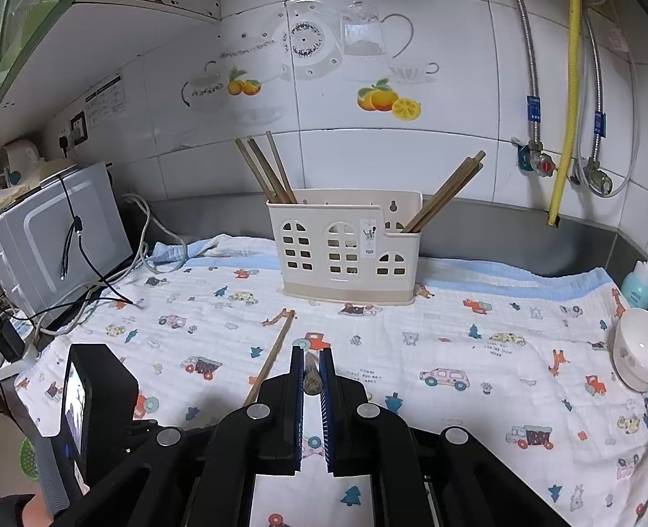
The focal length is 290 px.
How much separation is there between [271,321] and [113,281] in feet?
1.297

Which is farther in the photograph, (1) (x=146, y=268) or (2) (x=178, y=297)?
(1) (x=146, y=268)

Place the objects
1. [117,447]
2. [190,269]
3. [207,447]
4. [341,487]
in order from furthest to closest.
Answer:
[190,269], [341,487], [117,447], [207,447]

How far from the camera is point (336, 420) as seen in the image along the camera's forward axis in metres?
0.074

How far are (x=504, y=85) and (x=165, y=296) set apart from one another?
658 millimetres

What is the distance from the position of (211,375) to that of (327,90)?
0.441m

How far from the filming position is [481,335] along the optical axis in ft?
1.040

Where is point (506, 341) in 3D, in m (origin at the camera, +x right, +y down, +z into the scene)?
(0.232, 0.093, 0.302)

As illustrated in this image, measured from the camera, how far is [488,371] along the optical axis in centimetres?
26.9

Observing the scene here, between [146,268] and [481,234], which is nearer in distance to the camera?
[481,234]

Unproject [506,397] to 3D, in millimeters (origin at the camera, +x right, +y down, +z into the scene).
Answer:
(197, 136, 236)

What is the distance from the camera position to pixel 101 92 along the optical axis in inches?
17.89

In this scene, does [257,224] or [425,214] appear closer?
[425,214]

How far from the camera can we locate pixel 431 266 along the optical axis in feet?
1.492

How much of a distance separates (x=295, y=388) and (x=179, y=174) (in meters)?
0.585

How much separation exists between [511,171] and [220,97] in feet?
1.698

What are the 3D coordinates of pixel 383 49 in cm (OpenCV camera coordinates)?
(9.6, -33.0, 34.8)

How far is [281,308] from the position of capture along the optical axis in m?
0.394

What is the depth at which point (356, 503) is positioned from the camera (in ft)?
0.554

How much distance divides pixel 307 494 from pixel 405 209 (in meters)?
0.345

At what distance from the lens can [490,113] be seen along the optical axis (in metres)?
0.354

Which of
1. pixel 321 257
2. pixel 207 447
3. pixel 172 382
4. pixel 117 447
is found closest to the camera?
pixel 207 447

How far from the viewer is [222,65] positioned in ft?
1.328
